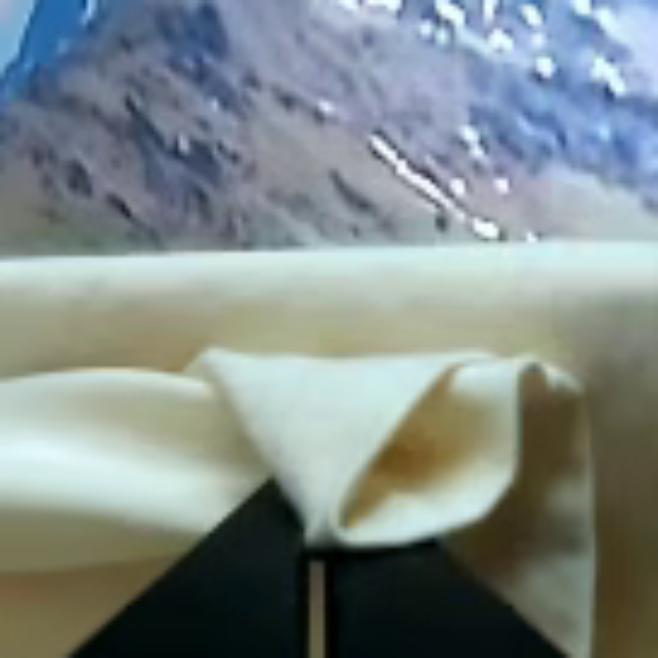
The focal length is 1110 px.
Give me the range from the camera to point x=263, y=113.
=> about 22.2 centimeters
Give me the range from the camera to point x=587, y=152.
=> about 19.9 centimeters
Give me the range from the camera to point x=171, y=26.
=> about 22.7 centimeters
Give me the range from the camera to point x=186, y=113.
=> about 22.8 centimeters
